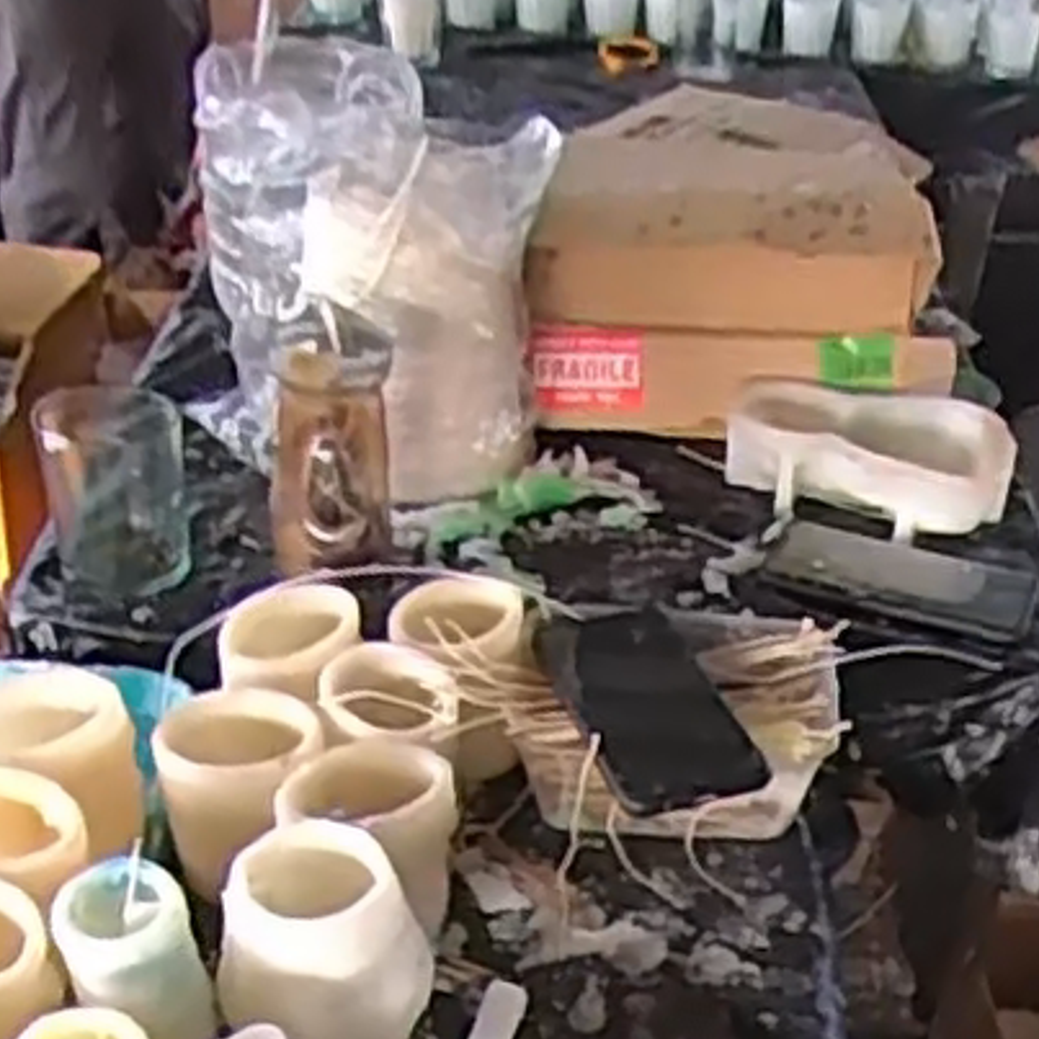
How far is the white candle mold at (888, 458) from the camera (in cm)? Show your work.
Edges: (726, 447), (1013, 475)
Actual size ≈ 18.4 cm
Size in the image = √((1013 − 726)² + (475 − 447)²) = 288 px
Focal length ≈ 1570 px
Distance from the camera = focal length × actual size / size in the image = 1570 × 18.4 / 288 = 100.3 cm
